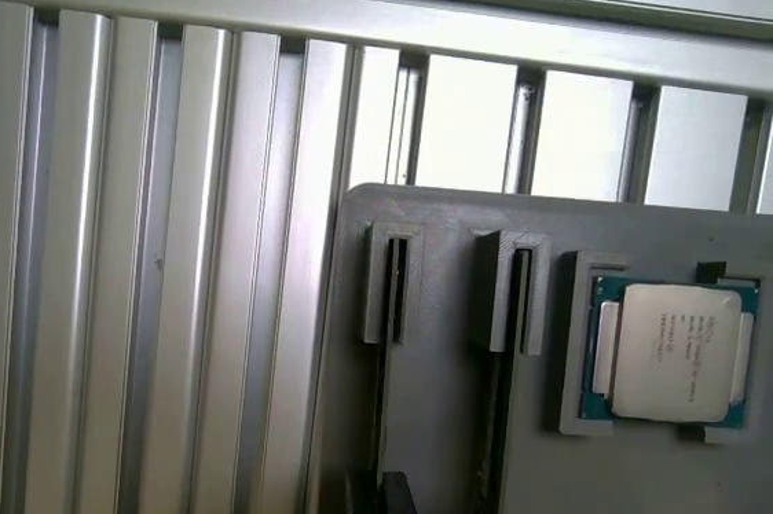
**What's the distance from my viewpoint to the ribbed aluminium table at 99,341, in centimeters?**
18.2

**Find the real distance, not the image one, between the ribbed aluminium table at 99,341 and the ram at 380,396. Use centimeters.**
9.6

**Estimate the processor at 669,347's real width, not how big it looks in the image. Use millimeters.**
52

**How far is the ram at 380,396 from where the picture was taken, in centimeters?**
16.5

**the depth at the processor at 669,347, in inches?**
6.5

